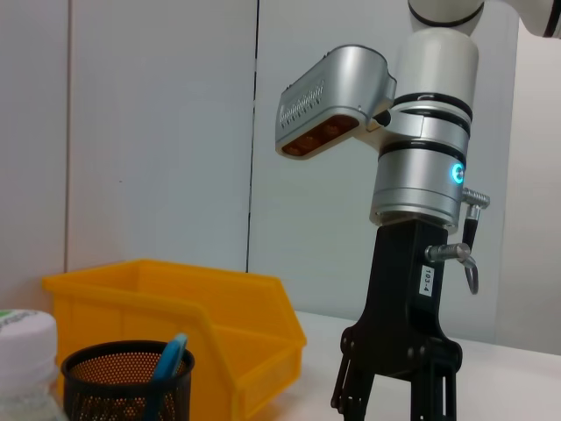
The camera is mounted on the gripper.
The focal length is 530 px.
Measured in 3D, the distance from the spot at [101, 133] to the spot at [522, 117] is 1927mm.
Measured in 3D, the distance from the spot at [19, 259] to the spot at [141, 195] is 181mm.
Measured in 3D, the distance from the spot at [277, 366] to the spot at [233, 255] is 409mm.
Judging by eye, the spot at [101, 133] is 584mm from the camera.
Seen from the camera, the spot at [141, 195] lies at a depth of 653mm.
Of the spot at [547, 193] and the spot at [277, 366], the one nearer the lens is the spot at [277, 366].
The z-distance from the camera to the spot at [19, 259] is 501mm.
From the viewpoint of this photo, the spot at [522, 117] is 2100mm away.
